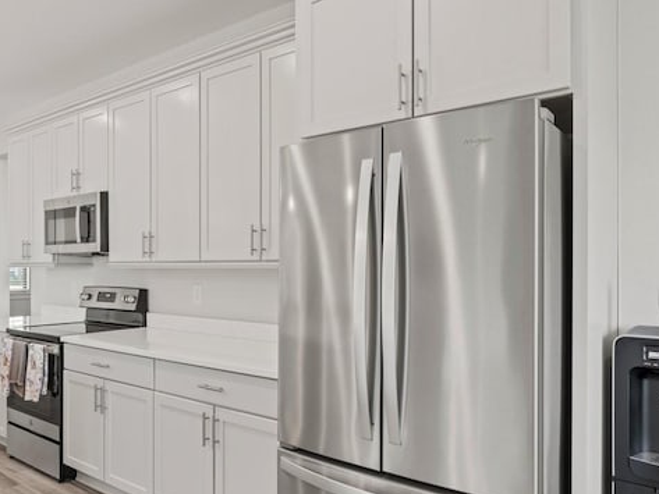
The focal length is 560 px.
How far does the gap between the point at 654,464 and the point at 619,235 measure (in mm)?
785

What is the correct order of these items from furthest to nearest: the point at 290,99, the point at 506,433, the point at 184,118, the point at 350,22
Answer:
the point at 184,118
the point at 290,99
the point at 350,22
the point at 506,433

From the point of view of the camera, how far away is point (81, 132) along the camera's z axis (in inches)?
150

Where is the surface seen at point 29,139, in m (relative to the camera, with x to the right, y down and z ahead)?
(-2.33, -0.83, 4.28)

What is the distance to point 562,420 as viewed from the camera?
1.61 meters

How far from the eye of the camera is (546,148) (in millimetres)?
1538

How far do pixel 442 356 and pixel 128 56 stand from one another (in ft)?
9.85

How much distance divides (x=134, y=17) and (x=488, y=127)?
226cm

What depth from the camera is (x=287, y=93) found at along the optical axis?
2678 millimetres

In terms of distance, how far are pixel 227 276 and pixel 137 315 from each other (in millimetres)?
882

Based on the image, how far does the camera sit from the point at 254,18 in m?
3.10

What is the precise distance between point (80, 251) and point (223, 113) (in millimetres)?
1510

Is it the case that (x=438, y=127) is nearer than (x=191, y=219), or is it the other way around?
(x=438, y=127)

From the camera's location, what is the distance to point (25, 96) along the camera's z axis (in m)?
4.47

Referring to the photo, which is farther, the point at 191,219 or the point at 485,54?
the point at 191,219

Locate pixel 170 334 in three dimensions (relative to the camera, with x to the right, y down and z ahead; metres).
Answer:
(-0.98, 0.54, 3.41)

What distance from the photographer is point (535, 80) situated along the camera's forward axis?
160 cm

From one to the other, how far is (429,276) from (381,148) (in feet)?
1.39

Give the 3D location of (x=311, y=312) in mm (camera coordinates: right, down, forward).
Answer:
(-62, 221, 1891)

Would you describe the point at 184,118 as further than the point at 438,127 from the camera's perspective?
Yes

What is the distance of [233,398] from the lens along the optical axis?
2.37 m

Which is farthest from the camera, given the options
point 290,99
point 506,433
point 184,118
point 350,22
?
point 184,118

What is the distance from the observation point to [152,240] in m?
3.32
